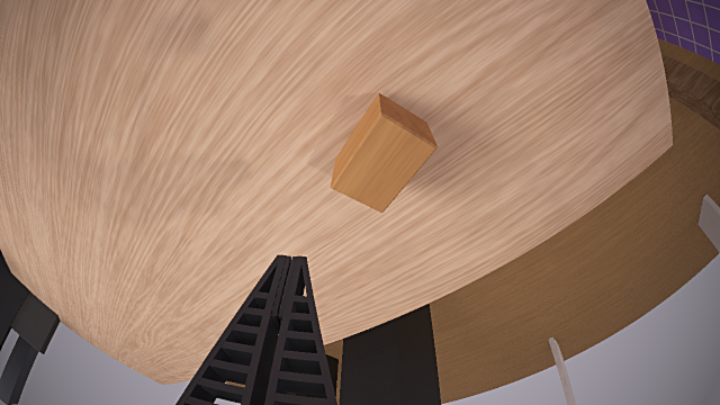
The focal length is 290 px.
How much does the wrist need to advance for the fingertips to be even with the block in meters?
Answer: It's 0.08 m.
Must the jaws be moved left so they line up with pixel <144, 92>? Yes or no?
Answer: yes
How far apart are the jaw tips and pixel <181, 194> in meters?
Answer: Something like 0.20 m.
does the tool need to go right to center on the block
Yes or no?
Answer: yes
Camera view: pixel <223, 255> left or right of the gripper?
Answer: Looks like left.
